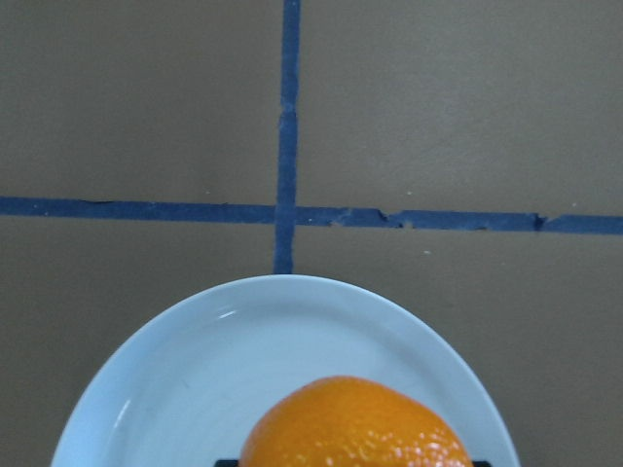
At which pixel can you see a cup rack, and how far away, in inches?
no cup rack visible
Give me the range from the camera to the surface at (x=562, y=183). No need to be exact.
approx. 9 inches
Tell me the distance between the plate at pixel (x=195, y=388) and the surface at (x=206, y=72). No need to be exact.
approx. 7 inches
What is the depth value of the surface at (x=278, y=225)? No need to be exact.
approx. 9 inches
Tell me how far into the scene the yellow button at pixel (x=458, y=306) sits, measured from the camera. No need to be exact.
not visible
